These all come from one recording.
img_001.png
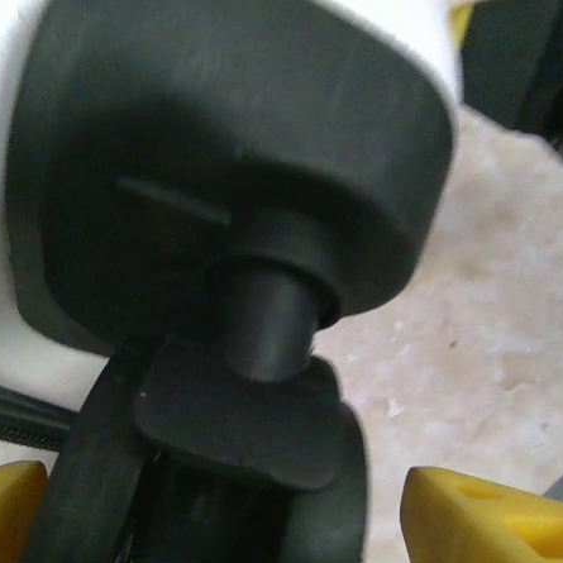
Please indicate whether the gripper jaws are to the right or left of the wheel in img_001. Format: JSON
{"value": "right"}
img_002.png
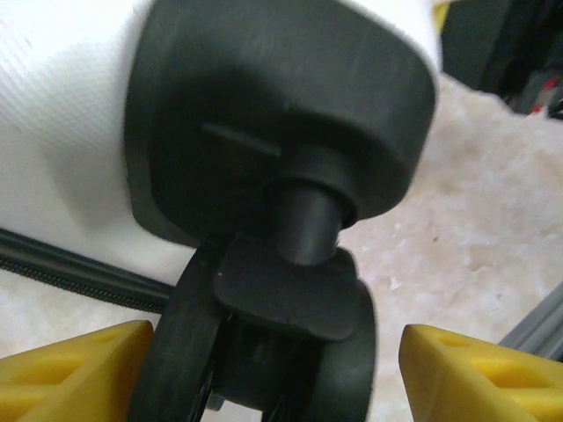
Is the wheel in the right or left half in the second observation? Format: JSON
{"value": "left"}
